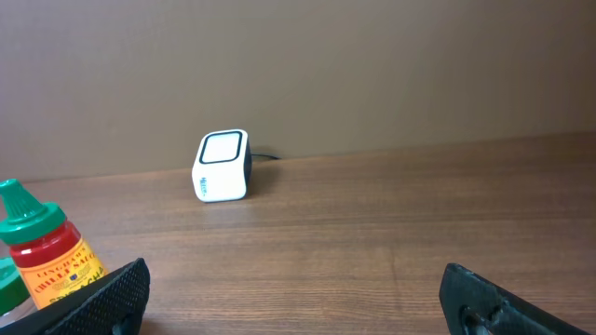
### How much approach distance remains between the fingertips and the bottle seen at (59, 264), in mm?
108mm

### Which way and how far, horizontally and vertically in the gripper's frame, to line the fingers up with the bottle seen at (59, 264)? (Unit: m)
0.185m to the left and 0.096m down

